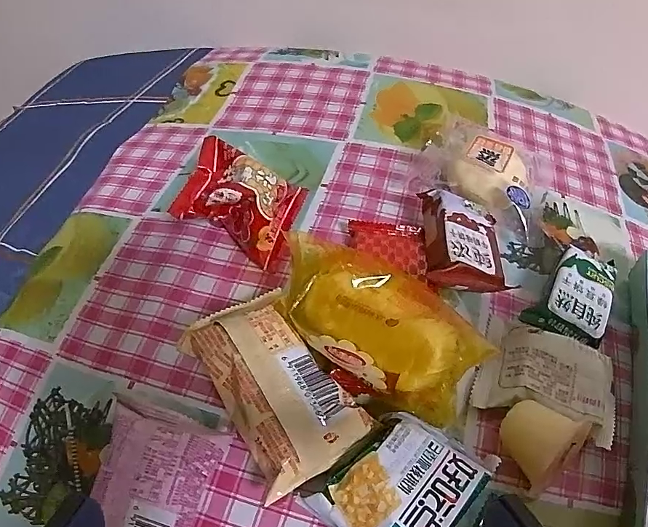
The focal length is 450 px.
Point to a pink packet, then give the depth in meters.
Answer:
[155, 495], 0.155 meters

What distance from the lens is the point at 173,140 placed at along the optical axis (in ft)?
1.23

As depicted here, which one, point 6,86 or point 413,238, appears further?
point 6,86

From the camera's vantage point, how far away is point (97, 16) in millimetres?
503

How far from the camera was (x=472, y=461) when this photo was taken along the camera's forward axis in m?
0.17

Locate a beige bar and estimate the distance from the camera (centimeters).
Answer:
(275,391), 18.3 centimeters

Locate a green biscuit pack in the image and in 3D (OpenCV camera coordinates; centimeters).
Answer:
(576, 300), at (14.9, 1.4, 23.5)

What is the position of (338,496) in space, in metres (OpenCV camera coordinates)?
(0.007, 0.094, 0.165)

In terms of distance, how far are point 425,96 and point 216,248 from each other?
0.26 metres

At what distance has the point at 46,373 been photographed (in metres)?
0.23

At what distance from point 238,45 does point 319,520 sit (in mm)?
523

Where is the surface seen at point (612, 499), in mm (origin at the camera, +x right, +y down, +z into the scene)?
(160, 114, 180)

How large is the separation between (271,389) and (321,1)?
1.439 ft

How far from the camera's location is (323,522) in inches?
7.01

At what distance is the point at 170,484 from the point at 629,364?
0.27m

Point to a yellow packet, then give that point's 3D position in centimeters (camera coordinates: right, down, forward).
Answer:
(377,324), at (2.3, 2.5, 18.8)

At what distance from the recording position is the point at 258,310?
0.21m

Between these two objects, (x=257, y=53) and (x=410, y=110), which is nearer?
(x=410, y=110)

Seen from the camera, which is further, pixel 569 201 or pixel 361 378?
pixel 569 201

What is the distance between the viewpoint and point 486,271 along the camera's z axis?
0.795 ft

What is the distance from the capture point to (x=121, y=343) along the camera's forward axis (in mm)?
240

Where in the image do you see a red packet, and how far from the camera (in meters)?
[238,201], 0.259 meters

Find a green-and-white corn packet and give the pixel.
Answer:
(405, 489)
